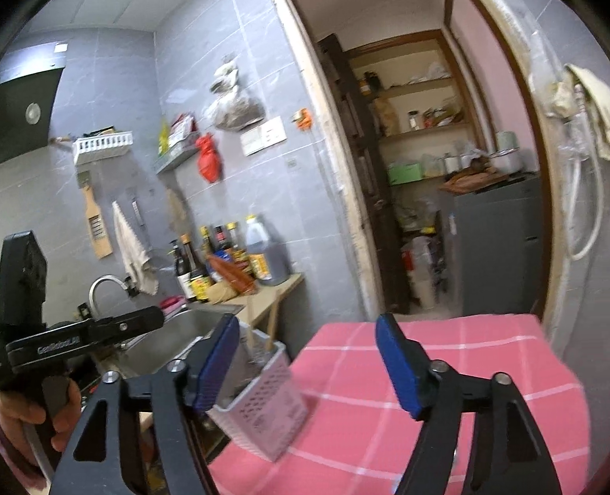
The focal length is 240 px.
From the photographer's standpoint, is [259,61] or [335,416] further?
[259,61]

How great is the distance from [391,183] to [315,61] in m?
1.236

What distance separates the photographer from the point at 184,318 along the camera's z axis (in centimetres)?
82.7

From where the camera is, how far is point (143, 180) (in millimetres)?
854

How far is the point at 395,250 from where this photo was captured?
148.7 cm

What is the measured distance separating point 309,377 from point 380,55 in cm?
217.5

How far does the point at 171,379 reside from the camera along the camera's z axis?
71 millimetres

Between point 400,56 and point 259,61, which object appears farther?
point 400,56

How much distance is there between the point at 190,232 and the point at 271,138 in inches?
23.06

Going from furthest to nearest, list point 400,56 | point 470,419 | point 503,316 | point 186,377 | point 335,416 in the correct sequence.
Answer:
point 400,56 > point 503,316 > point 335,416 > point 470,419 > point 186,377

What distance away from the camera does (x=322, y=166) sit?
71.1 centimetres

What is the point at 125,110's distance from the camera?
749 millimetres

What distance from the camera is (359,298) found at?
0.810 metres

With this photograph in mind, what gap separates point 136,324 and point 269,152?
72.9cm

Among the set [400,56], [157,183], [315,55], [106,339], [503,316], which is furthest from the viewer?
[400,56]

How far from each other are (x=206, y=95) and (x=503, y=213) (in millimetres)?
1339

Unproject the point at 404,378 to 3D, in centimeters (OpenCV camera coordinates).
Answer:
(3.7, 4.9, 7.6)

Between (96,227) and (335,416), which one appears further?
(96,227)

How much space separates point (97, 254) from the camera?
2.142 feet

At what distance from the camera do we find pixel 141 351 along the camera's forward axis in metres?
0.648

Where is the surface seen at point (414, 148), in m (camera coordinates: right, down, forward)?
(0.877, -0.799, 1.699)

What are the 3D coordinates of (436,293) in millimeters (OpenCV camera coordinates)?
(963, 328, 1566)

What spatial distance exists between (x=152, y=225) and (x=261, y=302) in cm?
60.9
